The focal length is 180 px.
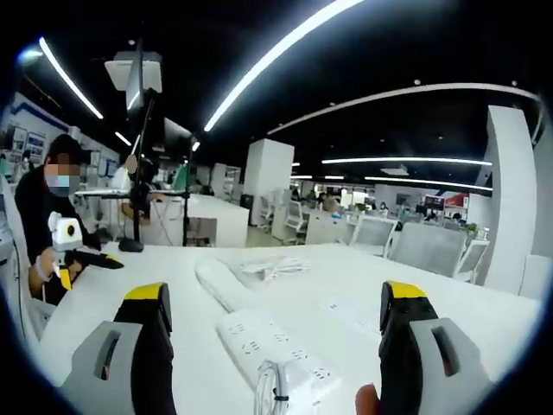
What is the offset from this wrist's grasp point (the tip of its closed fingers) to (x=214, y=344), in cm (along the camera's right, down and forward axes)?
(-10.7, 15.9, 8.6)

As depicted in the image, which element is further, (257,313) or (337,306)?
(337,306)

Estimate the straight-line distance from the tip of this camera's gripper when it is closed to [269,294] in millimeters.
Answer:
321

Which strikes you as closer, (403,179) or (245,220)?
(245,220)

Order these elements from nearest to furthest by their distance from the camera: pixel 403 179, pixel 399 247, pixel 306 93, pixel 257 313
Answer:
pixel 257 313 < pixel 399 247 < pixel 306 93 < pixel 403 179

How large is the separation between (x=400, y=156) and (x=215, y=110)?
4.624 meters

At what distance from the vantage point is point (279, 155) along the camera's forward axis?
514.1 centimetres

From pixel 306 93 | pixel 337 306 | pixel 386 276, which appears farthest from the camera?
pixel 306 93

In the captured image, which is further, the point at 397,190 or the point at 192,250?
the point at 397,190

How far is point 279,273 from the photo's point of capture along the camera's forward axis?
0.523 m

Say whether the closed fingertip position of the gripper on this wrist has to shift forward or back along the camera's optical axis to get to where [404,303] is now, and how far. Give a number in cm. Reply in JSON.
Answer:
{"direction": "back", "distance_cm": 5.9}

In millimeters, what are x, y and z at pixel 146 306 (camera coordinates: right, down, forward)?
(-66, 51, 65)

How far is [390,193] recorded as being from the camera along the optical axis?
4.483 meters

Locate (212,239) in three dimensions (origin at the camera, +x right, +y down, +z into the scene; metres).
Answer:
(-0.801, 0.415, 2.170)

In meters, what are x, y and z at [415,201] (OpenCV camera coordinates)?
(3.771, -0.156, 3.906)

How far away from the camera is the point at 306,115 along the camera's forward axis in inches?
131.47

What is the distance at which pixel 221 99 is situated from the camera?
2.958 metres

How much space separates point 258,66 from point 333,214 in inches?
104.83

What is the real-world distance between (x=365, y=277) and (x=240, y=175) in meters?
5.393

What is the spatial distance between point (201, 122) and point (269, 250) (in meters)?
4.702

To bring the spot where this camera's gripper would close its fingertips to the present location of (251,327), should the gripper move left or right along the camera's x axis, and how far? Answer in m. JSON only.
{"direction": "left", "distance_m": 0.051}

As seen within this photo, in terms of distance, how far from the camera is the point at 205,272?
0.456 m

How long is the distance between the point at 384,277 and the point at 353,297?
23.7 centimetres

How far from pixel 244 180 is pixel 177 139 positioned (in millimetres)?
4083

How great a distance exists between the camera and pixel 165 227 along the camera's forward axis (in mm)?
1700

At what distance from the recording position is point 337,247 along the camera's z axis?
0.942 m

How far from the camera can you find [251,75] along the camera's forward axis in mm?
2031
